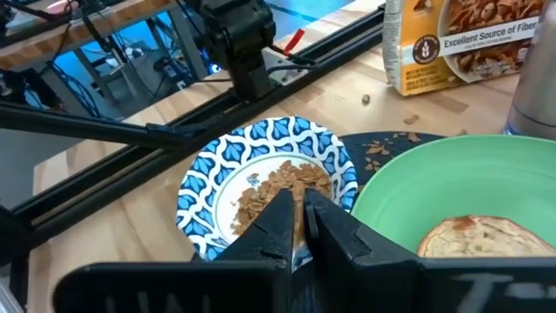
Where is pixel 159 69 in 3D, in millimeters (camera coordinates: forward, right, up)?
(1776, -760, 544)

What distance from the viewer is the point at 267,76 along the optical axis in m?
0.411

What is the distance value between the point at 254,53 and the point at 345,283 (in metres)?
0.364

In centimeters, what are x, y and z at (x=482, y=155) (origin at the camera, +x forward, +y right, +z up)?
(26.6, 19.3, 0.0)

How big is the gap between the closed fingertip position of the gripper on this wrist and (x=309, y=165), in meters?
0.215

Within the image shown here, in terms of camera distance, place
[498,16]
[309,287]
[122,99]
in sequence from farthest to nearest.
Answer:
[122,99]
[498,16]
[309,287]

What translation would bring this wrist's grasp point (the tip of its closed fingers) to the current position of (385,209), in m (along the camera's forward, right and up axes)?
(0.146, 0.085, -0.030)

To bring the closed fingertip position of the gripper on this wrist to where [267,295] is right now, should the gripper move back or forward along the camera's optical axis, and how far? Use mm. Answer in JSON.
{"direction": "back", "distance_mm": 74}

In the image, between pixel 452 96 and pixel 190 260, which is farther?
pixel 452 96

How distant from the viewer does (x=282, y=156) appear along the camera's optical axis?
34.0 cm

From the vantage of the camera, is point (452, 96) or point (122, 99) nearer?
point (452, 96)

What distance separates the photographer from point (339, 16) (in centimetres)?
61.1

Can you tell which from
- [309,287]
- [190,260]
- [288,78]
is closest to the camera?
[309,287]

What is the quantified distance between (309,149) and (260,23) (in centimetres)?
17.1

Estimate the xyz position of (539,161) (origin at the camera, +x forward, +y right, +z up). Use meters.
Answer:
(0.249, 0.232, -0.005)

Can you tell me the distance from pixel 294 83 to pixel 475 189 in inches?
11.14

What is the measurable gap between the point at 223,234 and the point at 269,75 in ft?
0.885

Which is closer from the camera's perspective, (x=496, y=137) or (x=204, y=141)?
(x=496, y=137)

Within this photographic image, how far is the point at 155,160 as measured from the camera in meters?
0.382

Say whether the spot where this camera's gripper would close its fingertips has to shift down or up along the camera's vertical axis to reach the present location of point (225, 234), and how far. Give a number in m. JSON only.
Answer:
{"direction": "down", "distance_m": 0.060}

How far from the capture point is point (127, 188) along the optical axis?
0.378 meters

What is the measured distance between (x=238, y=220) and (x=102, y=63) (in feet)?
7.126

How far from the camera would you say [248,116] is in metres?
0.419

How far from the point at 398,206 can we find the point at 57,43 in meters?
1.314

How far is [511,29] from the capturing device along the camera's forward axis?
34.0 cm

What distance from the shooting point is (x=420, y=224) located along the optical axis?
0.253m

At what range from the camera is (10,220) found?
1.098 ft
